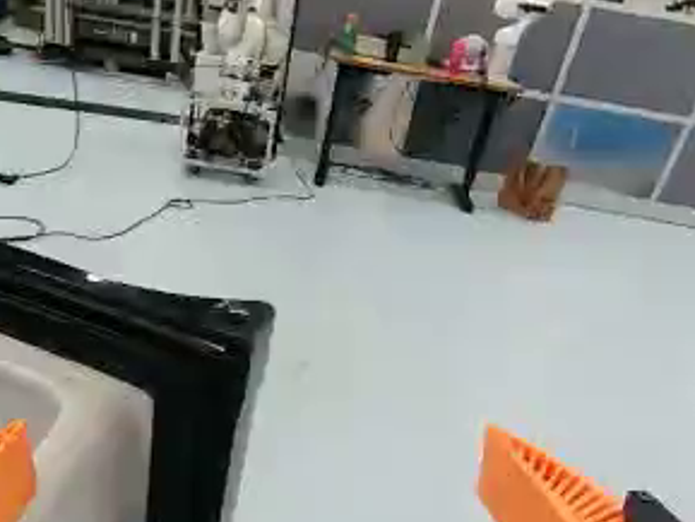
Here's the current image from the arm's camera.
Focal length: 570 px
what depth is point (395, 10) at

361 centimetres

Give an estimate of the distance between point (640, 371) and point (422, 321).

78 centimetres

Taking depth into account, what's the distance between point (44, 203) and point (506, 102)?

277 centimetres

